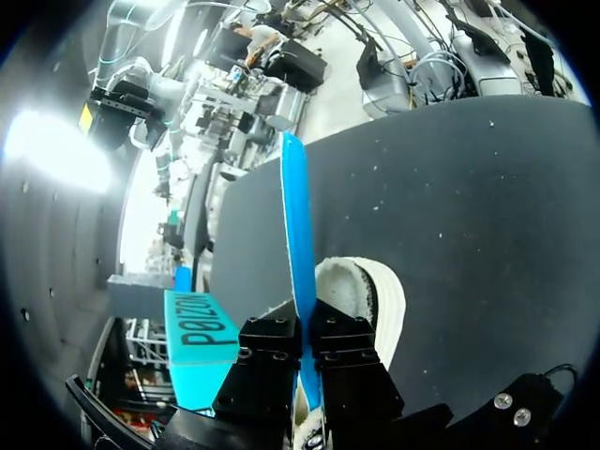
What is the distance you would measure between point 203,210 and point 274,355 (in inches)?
46.53

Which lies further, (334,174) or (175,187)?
(175,187)

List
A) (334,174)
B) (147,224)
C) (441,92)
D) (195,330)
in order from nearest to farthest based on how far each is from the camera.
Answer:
(334,174), (195,330), (441,92), (147,224)

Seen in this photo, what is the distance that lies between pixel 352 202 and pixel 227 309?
40.3cm

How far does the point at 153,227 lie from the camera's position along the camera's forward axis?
12.933 ft

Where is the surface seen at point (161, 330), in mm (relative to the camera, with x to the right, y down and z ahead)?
(-2881, 1975, 2772)

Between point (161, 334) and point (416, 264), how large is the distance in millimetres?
4324

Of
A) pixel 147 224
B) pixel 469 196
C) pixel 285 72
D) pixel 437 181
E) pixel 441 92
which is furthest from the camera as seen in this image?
pixel 147 224

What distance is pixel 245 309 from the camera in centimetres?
35.2

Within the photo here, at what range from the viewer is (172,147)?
1.049 meters

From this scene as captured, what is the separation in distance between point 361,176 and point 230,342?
33.7 cm

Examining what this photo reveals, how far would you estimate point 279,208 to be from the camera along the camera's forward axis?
310 mm

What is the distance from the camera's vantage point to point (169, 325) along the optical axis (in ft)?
0.920

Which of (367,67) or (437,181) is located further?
(367,67)

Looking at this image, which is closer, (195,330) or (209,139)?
(195,330)

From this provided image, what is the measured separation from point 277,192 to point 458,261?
0.279 metres

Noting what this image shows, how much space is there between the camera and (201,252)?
3.634 ft

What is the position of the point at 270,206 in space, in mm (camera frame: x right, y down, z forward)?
(-62, -42, 335)

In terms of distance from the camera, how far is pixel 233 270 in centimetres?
42.4

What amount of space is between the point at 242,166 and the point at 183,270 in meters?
2.111

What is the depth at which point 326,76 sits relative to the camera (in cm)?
161.5

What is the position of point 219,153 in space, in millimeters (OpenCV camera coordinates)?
(-559, -500, 1118)

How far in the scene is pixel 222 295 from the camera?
18.40 inches
